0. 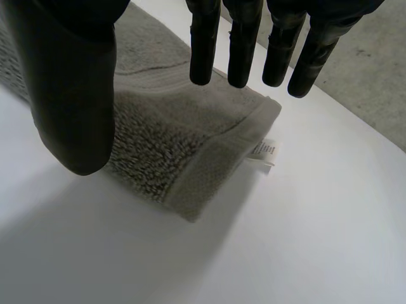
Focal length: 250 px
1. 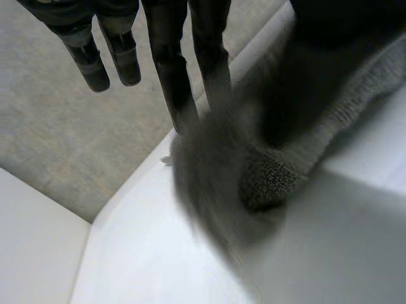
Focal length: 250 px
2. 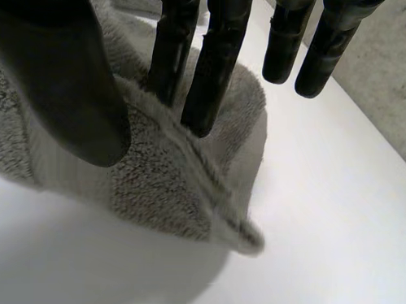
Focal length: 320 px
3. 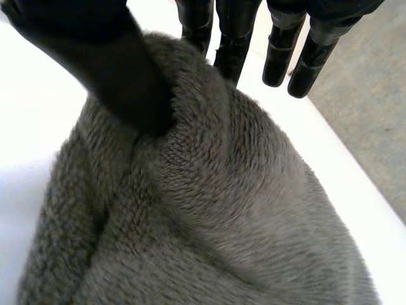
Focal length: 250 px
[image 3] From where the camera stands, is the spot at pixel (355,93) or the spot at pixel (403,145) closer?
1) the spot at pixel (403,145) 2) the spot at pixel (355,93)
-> 1)
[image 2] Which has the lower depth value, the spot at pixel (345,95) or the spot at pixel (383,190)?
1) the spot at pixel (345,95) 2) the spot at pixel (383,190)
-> 2)
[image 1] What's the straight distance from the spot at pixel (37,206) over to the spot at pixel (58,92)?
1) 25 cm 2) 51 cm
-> 1)
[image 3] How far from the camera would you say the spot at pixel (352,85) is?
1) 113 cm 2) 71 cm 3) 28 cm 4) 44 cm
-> 2)
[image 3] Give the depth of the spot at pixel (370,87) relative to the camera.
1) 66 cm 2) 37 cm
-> 1)
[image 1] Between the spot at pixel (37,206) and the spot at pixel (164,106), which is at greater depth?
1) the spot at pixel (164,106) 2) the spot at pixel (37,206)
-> 1)
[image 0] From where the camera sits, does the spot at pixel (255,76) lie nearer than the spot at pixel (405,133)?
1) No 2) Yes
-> 2)
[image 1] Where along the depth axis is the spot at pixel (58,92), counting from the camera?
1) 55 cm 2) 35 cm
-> 1)
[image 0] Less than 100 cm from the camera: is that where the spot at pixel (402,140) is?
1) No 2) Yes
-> 2)
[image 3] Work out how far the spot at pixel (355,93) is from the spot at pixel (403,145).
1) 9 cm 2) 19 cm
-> 2)
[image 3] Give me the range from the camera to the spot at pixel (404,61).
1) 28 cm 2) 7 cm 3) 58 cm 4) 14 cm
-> 3)
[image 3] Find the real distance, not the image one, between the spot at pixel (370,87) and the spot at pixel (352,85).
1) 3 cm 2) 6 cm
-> 2)
